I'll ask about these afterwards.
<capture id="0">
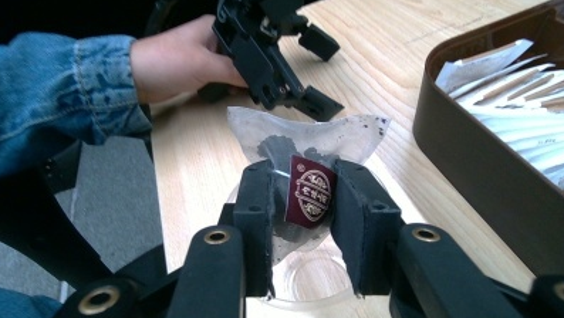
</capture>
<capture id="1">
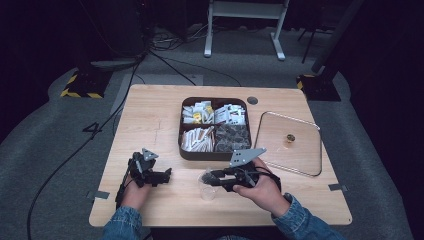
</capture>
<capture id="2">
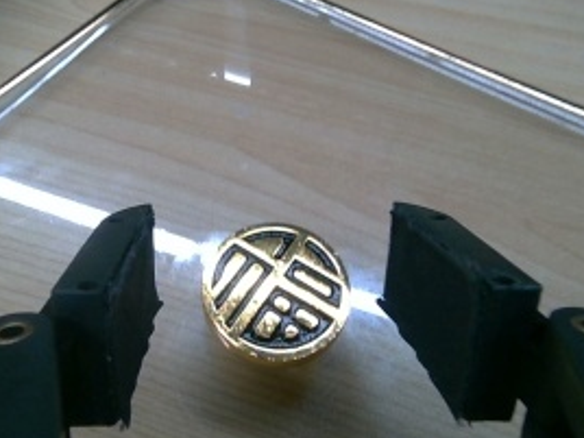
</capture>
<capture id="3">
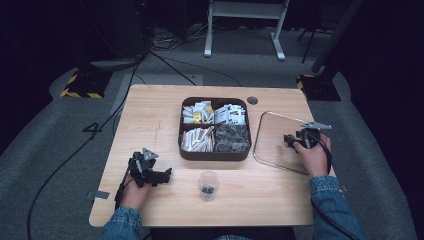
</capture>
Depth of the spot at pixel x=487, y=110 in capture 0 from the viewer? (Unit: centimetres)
19.2
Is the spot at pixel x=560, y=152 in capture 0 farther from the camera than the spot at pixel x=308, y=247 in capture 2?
Yes
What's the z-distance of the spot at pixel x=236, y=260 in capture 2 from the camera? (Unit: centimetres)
11.6
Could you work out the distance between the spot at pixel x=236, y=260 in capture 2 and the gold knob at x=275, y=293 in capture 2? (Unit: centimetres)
1.3
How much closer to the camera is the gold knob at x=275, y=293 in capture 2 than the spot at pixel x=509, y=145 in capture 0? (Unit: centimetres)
6.0
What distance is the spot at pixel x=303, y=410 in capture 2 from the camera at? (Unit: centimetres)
12.2
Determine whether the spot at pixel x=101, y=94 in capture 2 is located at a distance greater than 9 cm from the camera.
Yes
